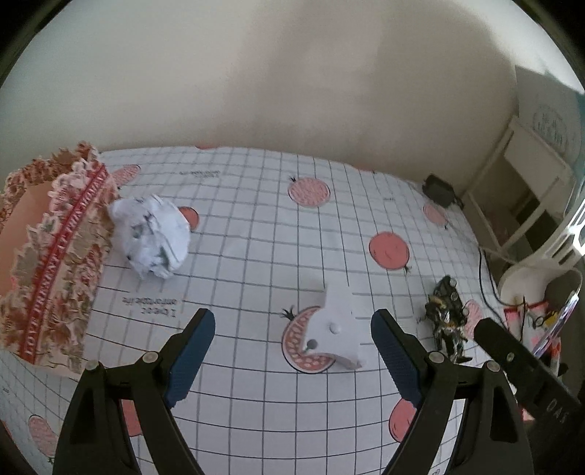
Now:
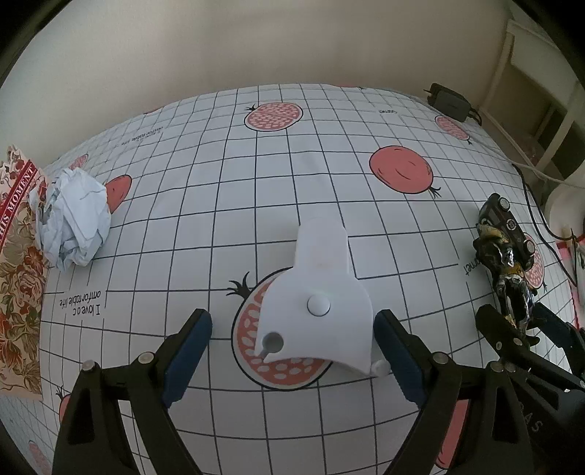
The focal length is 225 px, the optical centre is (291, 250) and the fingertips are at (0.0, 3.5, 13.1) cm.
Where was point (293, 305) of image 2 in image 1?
[323, 326]
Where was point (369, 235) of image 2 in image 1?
[362, 295]
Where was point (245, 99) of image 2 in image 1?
[288, 167]
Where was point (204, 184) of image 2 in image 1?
[262, 240]
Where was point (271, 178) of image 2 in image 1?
[307, 247]
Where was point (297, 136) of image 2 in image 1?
[325, 215]
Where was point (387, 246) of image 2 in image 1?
[371, 302]
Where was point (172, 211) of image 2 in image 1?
[239, 254]
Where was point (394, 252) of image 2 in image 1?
[374, 306]
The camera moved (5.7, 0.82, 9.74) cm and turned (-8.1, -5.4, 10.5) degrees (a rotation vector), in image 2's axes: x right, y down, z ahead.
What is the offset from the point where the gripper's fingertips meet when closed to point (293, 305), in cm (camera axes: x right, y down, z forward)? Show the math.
Same point in image 1: (323, 326)
Lens distortion: small
Without the rotation = (323, 326) rotated by (8.1, 5.4, -10.5) degrees = (354, 284)
Parallax in x = 354 − 293 = 61 px
Pixels from centre = 354 − 291 = 63 px
Depth = (focal length × move right − pixels from centre × move ahead) / parallax = (225 × 5.7 − 63 × 9.74) / 61 = (1282.5 − 613.62) / 61 = 668.88 / 61 = 11.0 cm
Right of the camera = (x − centre x) × depth / focal length = (293 − 291) × 11.0 / 225 = 0.1 cm
Down from the camera = (y − centre y) × depth / focal length = (305 − 250) × 11.0 / 225 = 2.7 cm
From the fingertips = (right, down, depth) − fingertips = (0.1, 2.7, 11.0) − (0.0, 3.5, 13.1) = (0.1, -0.8, -2.1) cm
Between the fingers? maybe
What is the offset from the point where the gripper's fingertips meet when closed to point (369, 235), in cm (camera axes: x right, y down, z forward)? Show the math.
Same point in image 1: (362, 295)
Lens distortion: too large to triangulate
Depth ≈ 14.4 cm
Right of the camera ≈ 5.3 cm
Down from the camera ≈ -1.0 cm
From the fingertips = (right, down, depth) − fingertips = (5.3, -1.0, 14.4) − (0.0, 3.5, 13.1) = (5.3, -4.5, 1.3) cm
Between the fingers? no
